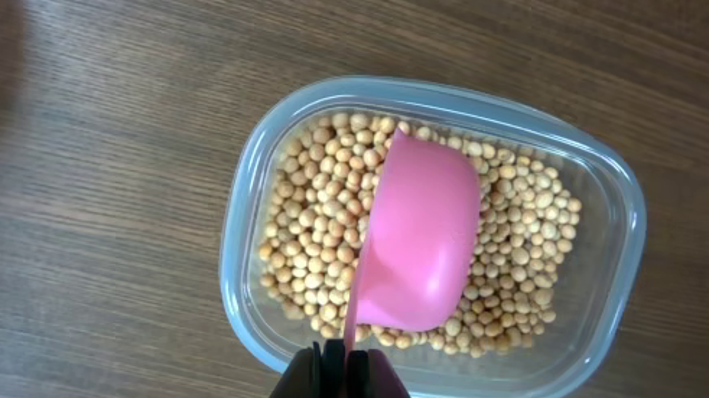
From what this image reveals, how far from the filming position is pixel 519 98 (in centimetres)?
24.7

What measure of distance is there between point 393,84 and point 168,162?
0.12 m

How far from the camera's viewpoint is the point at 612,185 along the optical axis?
0.19m

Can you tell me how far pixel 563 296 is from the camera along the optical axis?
0.696 ft

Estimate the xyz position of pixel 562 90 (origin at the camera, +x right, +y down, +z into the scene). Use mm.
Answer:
(110, -58, 250)

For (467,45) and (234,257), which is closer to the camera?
(234,257)

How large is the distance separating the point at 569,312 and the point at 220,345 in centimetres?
17.4

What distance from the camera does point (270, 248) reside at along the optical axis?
7.28 inches

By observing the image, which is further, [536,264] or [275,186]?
[536,264]

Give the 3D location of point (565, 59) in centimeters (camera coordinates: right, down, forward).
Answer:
(11.0, -7.3, 24.7)

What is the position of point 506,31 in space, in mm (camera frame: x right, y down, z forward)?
(77, -86, 240)

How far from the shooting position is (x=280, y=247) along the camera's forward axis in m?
0.19

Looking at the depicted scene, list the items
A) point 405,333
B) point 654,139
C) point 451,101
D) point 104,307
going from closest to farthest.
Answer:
point 451,101 → point 405,333 → point 104,307 → point 654,139

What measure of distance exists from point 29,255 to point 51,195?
0.109 ft

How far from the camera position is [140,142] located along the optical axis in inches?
8.84

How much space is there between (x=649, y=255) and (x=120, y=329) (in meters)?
0.30

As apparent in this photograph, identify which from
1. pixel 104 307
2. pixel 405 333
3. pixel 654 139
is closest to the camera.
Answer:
pixel 405 333

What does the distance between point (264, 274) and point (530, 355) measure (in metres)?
0.12

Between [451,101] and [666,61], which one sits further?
[666,61]

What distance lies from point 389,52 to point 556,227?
11.5 cm

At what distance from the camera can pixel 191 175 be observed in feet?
0.76

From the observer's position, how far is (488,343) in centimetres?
21.2

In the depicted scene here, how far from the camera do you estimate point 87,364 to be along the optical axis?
0.24m
